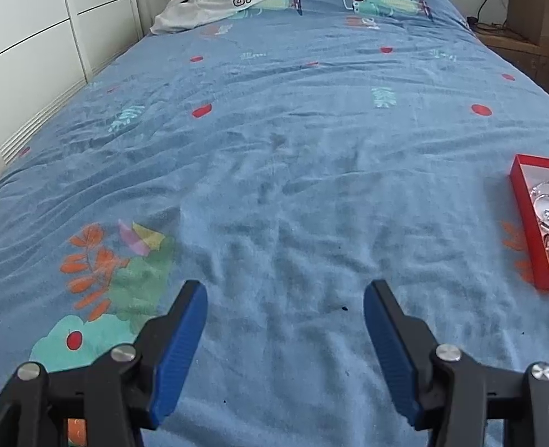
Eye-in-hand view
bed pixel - 269,134
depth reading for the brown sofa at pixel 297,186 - Not in view
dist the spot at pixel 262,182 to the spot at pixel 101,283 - 0.24 metres
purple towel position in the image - Not in the image
